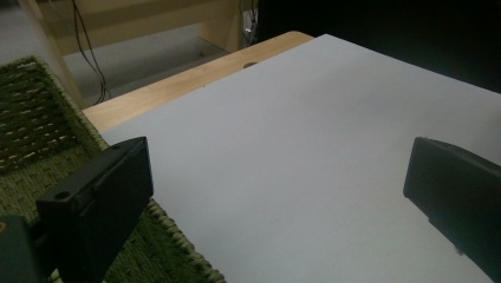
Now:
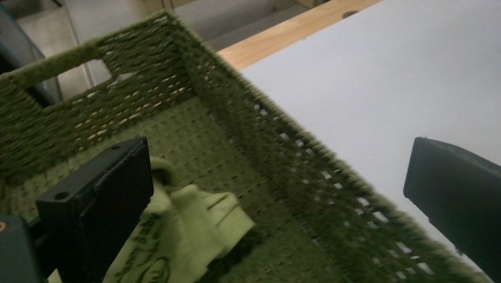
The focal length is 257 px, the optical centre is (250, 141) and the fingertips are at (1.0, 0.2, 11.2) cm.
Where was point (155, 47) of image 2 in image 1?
[21, 94]
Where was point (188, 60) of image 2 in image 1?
[64, 108]
